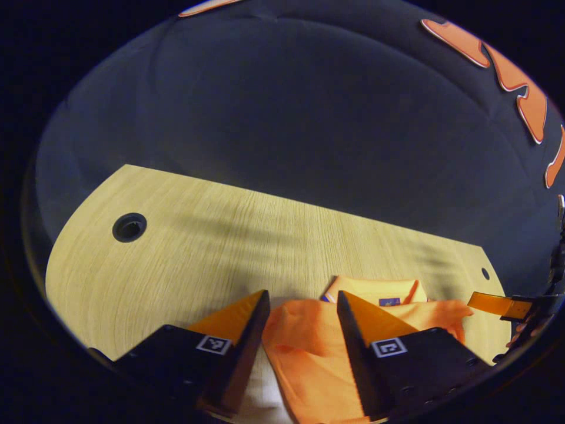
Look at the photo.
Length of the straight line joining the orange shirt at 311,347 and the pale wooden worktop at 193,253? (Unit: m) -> about 0.170 metres
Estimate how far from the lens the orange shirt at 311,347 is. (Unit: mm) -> about 133 millimetres
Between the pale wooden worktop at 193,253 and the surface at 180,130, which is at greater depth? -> the surface at 180,130
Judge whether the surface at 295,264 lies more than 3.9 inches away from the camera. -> yes
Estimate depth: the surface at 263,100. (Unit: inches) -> about 7.5 inches
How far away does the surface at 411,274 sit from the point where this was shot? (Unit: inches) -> about 9.2 inches
